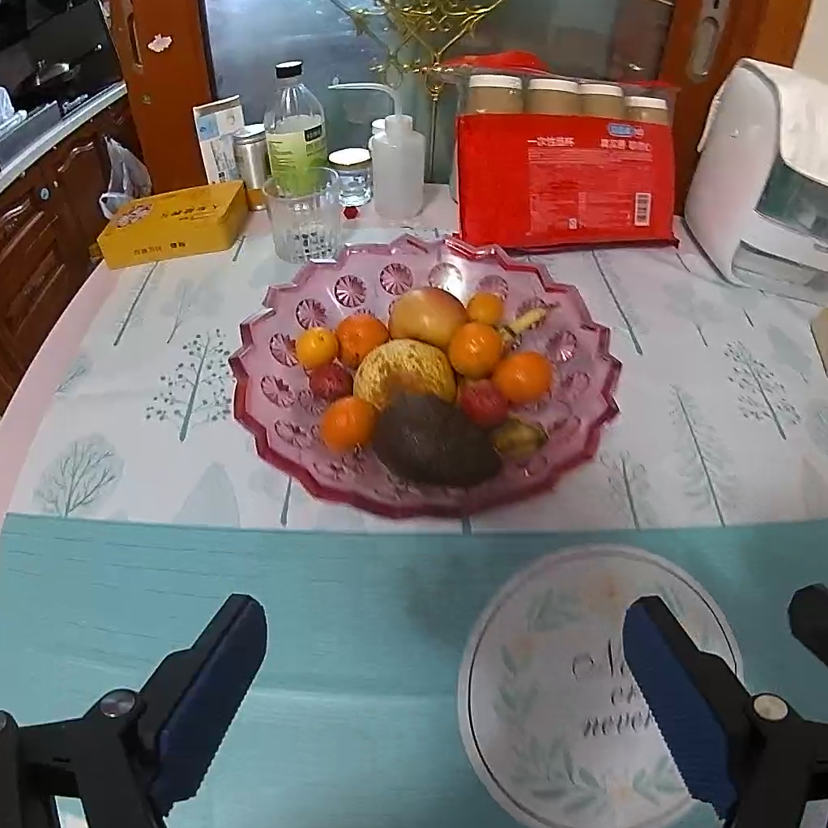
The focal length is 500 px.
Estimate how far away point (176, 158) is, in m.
0.55
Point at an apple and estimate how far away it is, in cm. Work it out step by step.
Position in the image: (428, 317)
Opposite edges: (390, 308), (463, 324)
Apparent span = √((463 - 390)² + (324 - 308)²) = 75 px
Real span ≈ 5.8 cm
Depth = focal length · real span / apparent span = 500 · 5.8 / 75 = 38.7 cm
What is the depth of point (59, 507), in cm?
33.1
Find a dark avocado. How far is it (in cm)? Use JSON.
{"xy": [434, 442], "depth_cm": 29.2}
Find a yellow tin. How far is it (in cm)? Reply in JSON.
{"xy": [175, 224], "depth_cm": 47.5}
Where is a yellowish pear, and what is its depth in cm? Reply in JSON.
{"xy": [414, 373], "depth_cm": 33.3}
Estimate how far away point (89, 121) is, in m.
1.06
